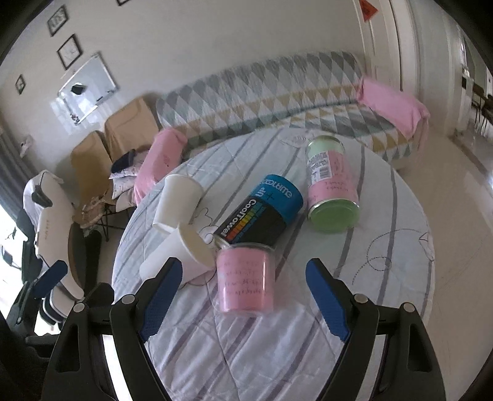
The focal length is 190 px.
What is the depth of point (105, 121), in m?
1.164
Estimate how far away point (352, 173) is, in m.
0.272
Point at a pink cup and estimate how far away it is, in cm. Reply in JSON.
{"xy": [245, 282], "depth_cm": 16.8}
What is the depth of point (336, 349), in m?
0.137
